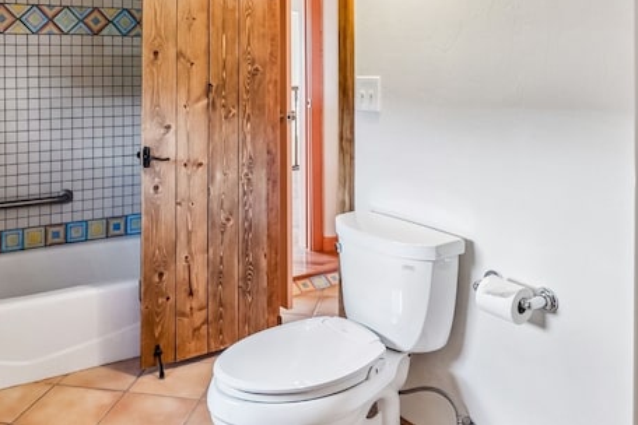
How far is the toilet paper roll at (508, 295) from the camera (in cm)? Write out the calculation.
Endpoints: (474, 289), (532, 311)
Actual size ≈ 16.1 cm
Size in pixels = √((532 − 474)² + (311 − 289)²) = 62 px
Focal length ≈ 580 px
Depth = focal length × actual size ÷ size in pixels = 580 × 16.1 ÷ 62 = 150.6 cm
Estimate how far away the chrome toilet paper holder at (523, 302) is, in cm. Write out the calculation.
Endpoints: (475, 281), (557, 309)
Actual size ≈ 22.9 cm
Size in pixels = √((557 − 475)² + (309 − 281)²) = 87 px
Depth = focal length × actual size ÷ size in pixels = 580 × 22.9 ÷ 87 = 152.7 cm
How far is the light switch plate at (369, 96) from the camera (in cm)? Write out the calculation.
Endpoints: (368, 75), (368, 111)
Actual size ≈ 13.2 cm
Size in pixels = 111 − 75 = 36 px
Depth = focal length × actual size ÷ size in pixels = 580 × 13.2 ÷ 36 = 212.7 cm
